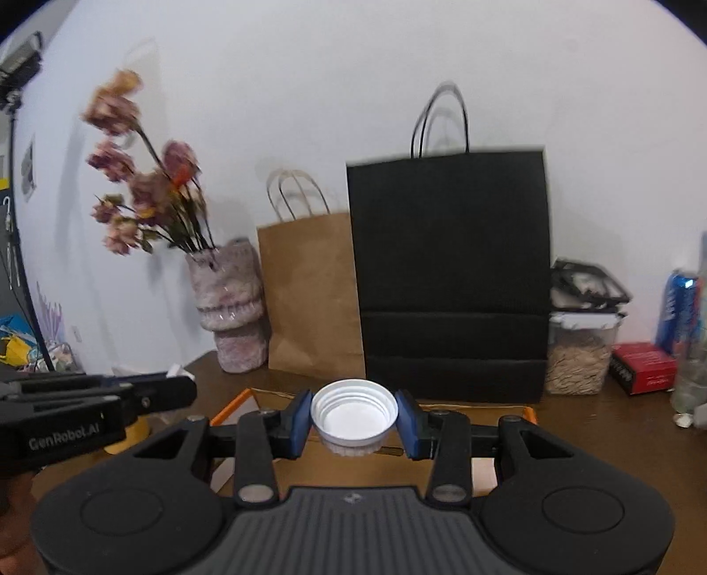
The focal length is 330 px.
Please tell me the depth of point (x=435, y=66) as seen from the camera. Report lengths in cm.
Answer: 37.9
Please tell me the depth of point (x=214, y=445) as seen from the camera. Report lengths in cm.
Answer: 8.7
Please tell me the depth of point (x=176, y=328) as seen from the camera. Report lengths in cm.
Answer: 80.7
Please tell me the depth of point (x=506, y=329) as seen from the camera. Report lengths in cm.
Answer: 38.2
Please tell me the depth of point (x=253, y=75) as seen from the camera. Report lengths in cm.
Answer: 47.9
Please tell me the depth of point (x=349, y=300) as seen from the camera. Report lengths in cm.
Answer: 48.9
